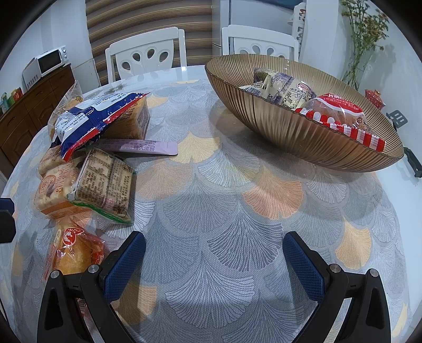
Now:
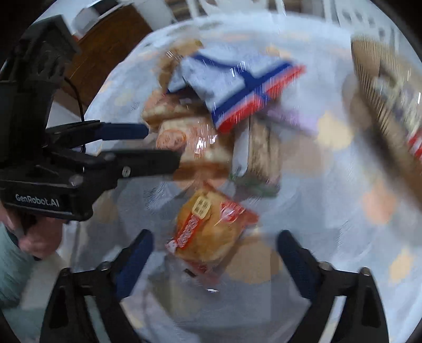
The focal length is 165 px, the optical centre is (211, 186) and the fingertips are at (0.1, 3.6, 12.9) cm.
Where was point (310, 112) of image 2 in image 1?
[172, 138]
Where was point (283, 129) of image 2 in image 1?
[143, 161]
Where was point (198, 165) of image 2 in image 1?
[63, 202]
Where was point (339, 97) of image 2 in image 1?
[207, 117]
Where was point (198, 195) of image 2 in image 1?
[58, 228]
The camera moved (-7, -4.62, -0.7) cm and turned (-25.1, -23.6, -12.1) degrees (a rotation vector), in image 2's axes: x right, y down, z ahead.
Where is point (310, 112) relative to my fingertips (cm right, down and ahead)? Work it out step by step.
Same point in image 1: (172, 138)
Lens distortion: too large to triangulate
Estimated depth: about 14.9 cm
Right of the camera: about 11.4 cm
Down from the camera: about -8.4 cm
Offset = (right, down, depth) - fingertips = (11.4, -8.4, 14.9) - (0.1, 3.6, 12.9) = (11.3, -12.0, 2.0) cm
Between the fingers? no
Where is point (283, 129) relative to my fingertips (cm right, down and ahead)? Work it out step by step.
Same point in image 1: (143, 161)
Lens distortion: too large to triangulate
Estimated depth: about 15.6 cm
Right of the camera: about 7.7 cm
Down from the camera: about -6.1 cm
Offset = (right, down, depth) - fingertips = (7.7, -6.1, 15.6) - (0.1, 3.6, 12.9) = (7.6, -9.7, 2.7) cm
Between the fingers? no
